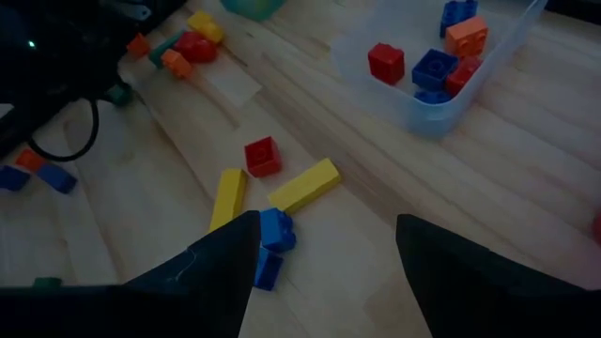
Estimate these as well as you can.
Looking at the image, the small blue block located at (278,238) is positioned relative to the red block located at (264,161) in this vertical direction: down.
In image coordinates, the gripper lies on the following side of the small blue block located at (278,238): right.
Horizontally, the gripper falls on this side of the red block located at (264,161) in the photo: right
